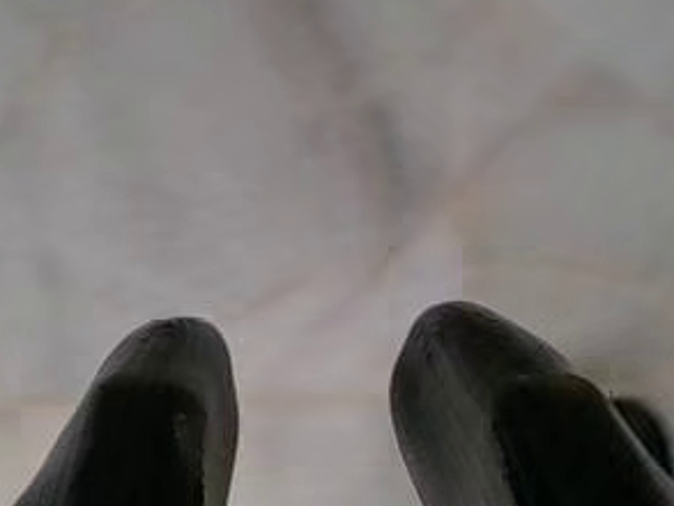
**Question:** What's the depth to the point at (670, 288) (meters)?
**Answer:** 0.655m

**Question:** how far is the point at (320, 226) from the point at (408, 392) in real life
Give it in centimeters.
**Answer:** 58.8cm

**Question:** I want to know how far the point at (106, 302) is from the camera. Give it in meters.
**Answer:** 0.692m

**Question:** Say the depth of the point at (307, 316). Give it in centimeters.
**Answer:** 67.6cm

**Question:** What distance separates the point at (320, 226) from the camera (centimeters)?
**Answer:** 68.6cm

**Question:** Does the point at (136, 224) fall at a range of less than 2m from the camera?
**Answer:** Yes

